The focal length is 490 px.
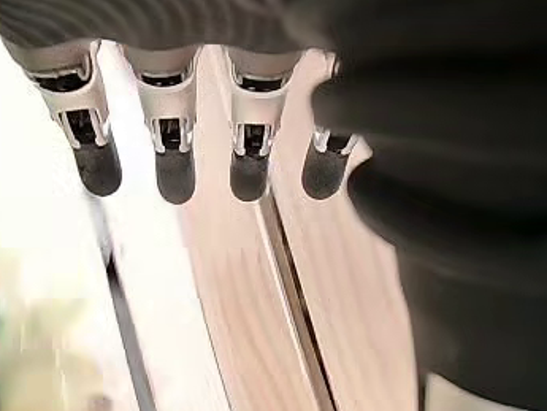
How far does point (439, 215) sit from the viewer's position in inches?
2.29

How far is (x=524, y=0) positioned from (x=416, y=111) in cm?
1.2

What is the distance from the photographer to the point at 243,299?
0.300 meters

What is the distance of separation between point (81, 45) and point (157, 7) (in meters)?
0.029

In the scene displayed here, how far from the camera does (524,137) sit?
0.049m

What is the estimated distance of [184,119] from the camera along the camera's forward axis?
149 millimetres

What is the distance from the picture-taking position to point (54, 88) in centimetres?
11.4

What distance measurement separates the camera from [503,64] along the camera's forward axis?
0.049 meters

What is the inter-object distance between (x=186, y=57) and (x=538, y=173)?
0.310 feet

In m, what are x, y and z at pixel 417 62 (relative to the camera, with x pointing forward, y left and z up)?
(0.054, -0.014, 0.013)

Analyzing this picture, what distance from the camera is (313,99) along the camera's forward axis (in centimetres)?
6.9

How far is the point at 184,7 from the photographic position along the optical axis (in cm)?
7.4

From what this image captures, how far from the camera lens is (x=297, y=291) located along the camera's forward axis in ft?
0.919

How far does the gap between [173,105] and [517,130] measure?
10.8 centimetres

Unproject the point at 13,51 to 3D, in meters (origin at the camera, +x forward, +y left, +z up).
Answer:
(0.092, 0.047, 0.027)

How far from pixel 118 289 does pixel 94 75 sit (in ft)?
0.540

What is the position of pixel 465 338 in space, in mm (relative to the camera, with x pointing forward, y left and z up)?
(61, -23, -16)

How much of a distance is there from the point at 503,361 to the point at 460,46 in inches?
1.35
